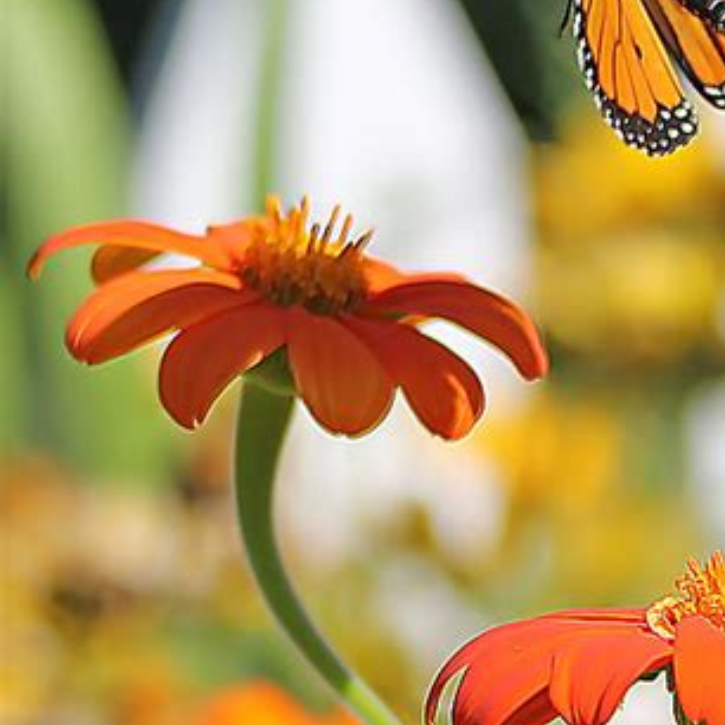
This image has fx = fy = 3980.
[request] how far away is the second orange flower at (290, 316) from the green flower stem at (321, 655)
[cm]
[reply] 4 cm.
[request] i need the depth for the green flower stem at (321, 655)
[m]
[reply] 0.47 m.
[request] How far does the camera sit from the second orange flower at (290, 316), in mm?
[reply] 474 mm.
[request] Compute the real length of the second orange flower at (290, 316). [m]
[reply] 0.06 m.
